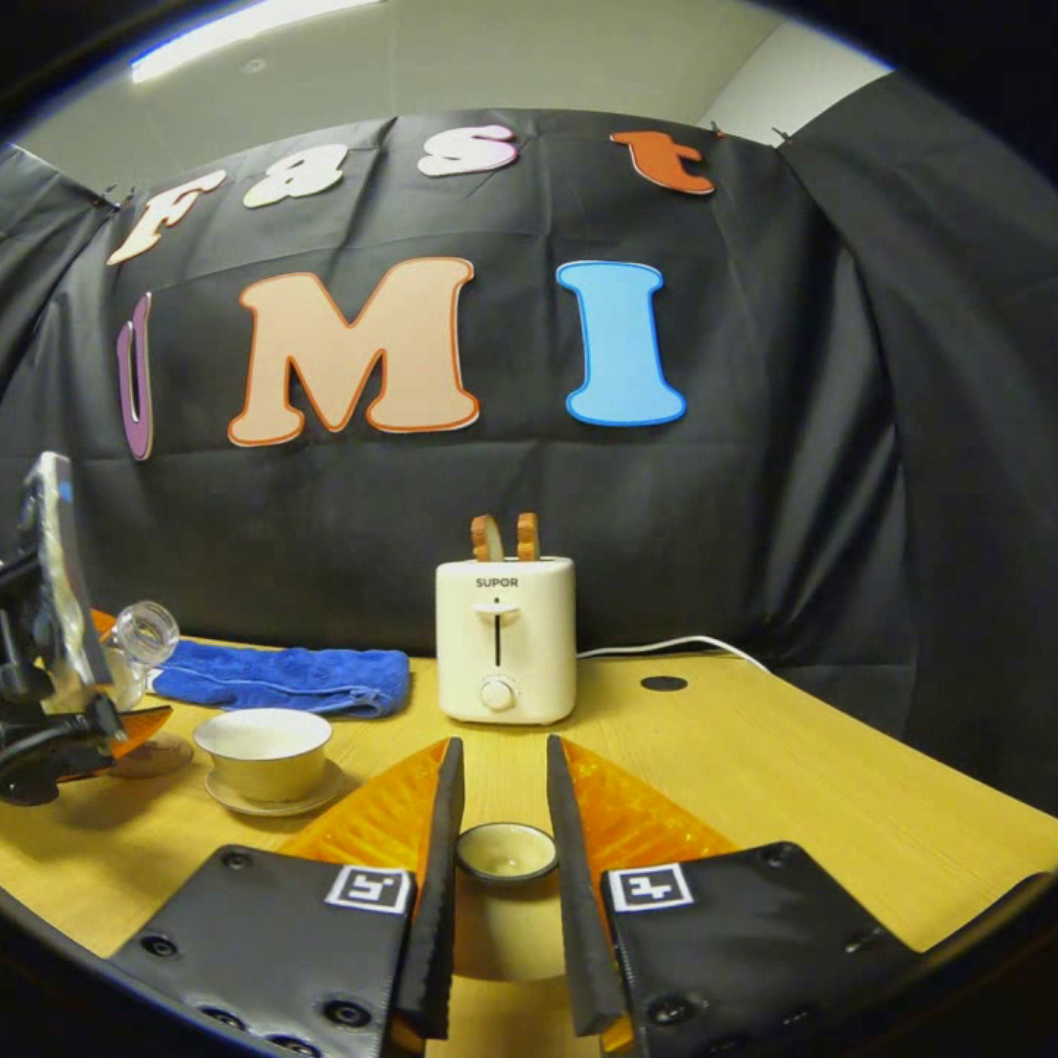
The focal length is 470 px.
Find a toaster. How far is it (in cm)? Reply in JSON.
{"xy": [506, 641], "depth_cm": 40.6}
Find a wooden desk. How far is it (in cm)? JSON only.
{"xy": [833, 794], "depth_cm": 21.6}
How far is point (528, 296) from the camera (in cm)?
61.3
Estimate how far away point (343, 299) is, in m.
0.607
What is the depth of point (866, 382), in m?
0.533
